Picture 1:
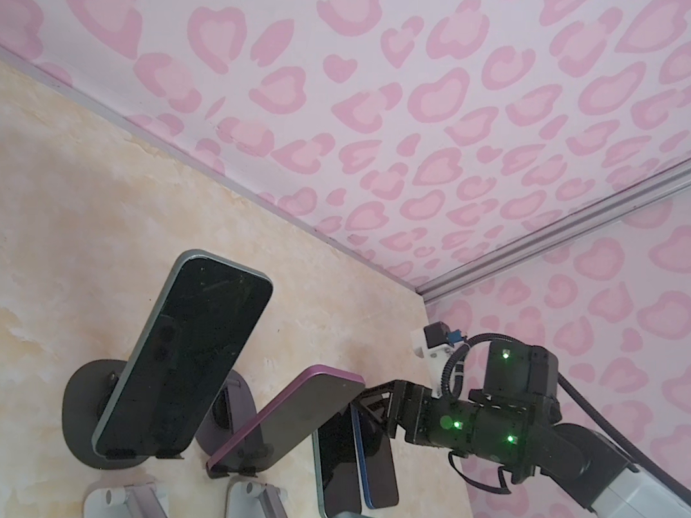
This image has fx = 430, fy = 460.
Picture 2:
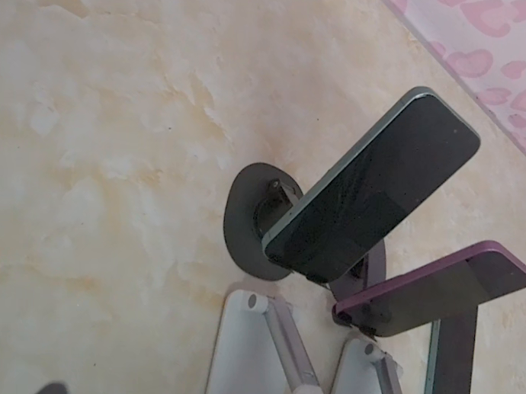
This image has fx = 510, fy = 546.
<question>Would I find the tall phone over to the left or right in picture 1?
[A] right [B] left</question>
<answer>B</answer>
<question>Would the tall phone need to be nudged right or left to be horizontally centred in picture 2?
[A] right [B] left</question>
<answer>B</answer>
